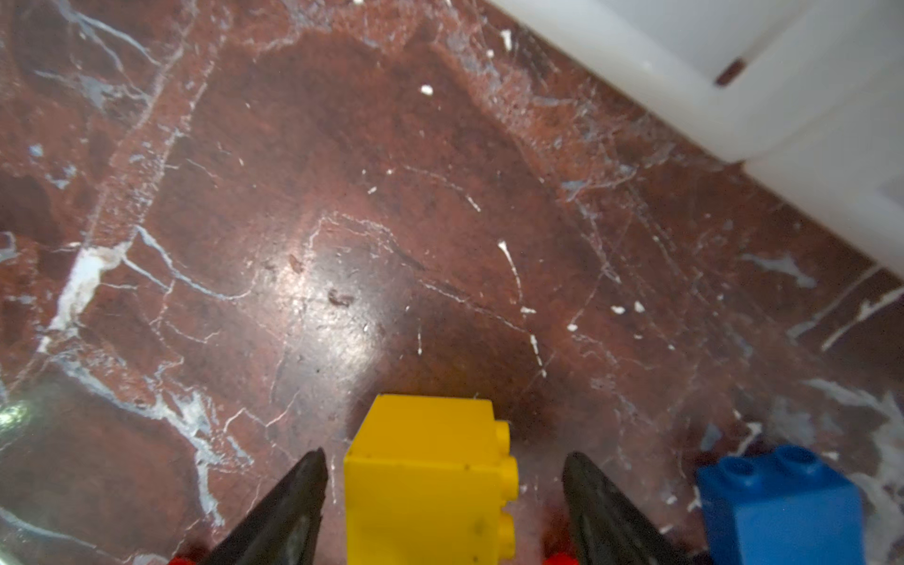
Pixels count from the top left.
> A stop to keep the blue lego at (x=783, y=511) from being shoved away by the gripper should go on which side of the blue lego at (x=783, y=511), left or right, in the camera's view?
Right.
> In image pixel coordinates, with x growing rightward, does the blue lego at (x=783, y=511) have a smaller x value than the yellow lego at (x=431, y=467)?
No.
